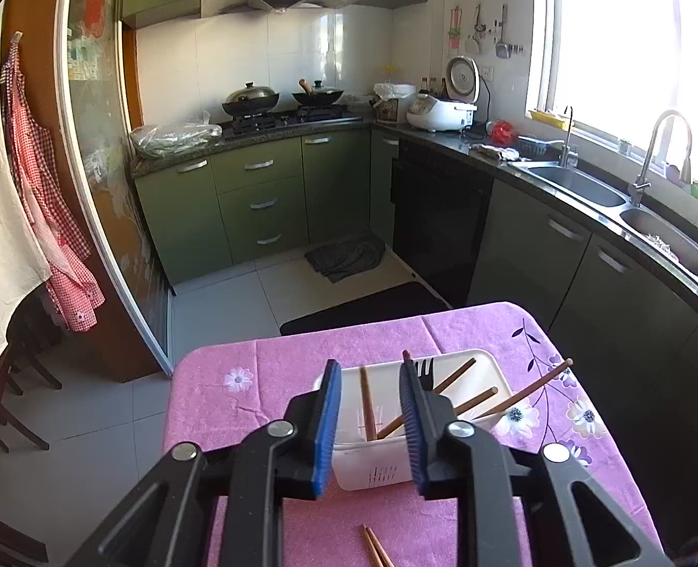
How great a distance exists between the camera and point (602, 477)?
9.55 inches

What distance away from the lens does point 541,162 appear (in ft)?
3.340

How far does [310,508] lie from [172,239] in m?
1.579

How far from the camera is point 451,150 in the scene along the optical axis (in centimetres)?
108.8

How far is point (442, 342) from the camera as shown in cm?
45.0

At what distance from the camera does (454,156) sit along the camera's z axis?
1081 millimetres

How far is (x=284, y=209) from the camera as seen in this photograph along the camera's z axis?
1.682 m

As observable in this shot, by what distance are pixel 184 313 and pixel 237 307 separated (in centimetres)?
32.0

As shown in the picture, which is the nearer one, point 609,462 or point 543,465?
point 543,465

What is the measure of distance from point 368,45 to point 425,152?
1.237m

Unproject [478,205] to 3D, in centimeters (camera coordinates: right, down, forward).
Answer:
(46.6, -28.6, 105.2)

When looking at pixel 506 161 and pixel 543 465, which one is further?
pixel 506 161

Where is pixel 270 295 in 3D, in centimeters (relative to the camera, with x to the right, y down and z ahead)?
(-42.6, 6.2, 167.9)

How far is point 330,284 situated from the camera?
1.732 metres

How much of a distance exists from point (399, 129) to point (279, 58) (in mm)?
992

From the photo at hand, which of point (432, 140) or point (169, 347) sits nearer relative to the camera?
point (432, 140)

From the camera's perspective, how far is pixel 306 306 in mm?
1607

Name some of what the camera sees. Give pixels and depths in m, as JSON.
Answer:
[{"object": "caddy", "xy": [372, 465], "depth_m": 0.220}, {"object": "pink-clothed tabletop", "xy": [249, 398], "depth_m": 0.383}]
